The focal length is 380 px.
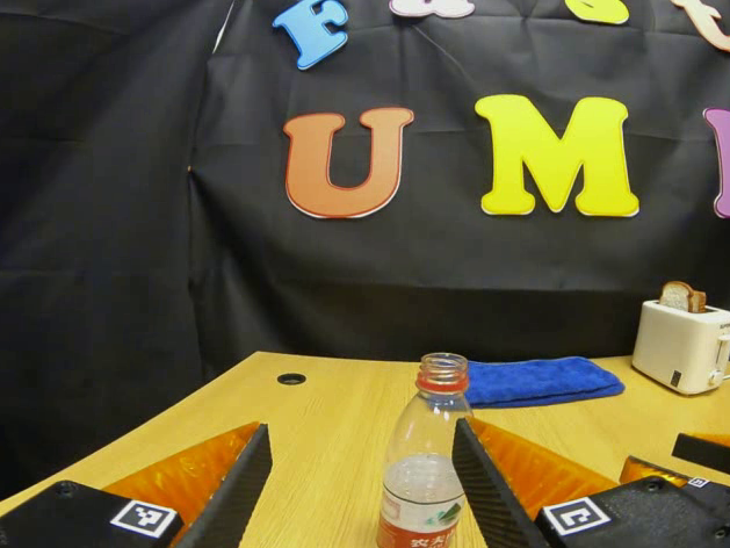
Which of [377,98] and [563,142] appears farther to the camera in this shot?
[377,98]

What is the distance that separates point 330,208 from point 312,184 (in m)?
0.07

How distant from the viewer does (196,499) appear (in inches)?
3.28

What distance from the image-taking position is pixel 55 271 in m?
0.51

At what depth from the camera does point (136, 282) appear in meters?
0.66

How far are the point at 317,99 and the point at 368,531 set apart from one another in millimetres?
868

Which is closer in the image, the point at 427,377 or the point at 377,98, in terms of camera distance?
the point at 427,377

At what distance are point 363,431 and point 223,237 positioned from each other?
1.892ft

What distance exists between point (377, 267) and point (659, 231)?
588 millimetres

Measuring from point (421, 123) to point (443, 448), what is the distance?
0.69 metres

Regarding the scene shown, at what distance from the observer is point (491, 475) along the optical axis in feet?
0.32

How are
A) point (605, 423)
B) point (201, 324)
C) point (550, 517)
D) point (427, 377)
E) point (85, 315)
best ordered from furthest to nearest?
1. point (201, 324)
2. point (85, 315)
3. point (605, 423)
4. point (427, 377)
5. point (550, 517)

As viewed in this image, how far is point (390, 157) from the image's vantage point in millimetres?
703

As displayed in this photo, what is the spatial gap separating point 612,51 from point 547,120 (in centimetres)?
30.4

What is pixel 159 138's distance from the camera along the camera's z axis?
2.203ft

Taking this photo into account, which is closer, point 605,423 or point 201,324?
point 605,423

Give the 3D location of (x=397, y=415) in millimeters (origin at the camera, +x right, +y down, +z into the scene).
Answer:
(45, 226, 483)

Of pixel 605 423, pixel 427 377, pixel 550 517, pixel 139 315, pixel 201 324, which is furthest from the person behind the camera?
pixel 201 324

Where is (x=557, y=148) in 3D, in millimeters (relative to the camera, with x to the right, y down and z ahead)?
(375, -279, 609)

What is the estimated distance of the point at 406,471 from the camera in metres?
0.17

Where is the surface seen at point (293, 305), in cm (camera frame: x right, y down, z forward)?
(-15.3, 7.7, 76.6)

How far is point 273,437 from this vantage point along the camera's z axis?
0.41 metres

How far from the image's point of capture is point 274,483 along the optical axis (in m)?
0.31
